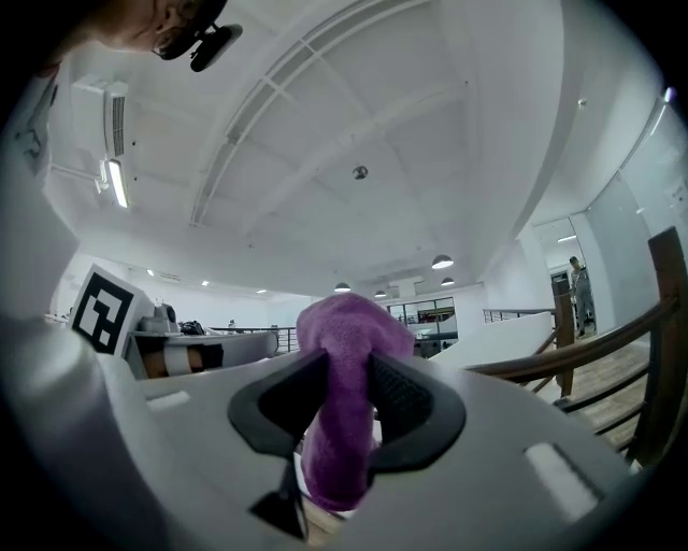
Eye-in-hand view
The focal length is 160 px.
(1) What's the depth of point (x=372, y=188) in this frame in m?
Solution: 3.00
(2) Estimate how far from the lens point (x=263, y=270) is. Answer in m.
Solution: 4.46
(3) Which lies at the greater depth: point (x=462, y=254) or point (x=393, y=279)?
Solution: point (x=393, y=279)
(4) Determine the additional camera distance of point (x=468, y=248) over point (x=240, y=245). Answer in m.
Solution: 1.14
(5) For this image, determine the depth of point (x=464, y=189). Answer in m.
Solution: 2.84
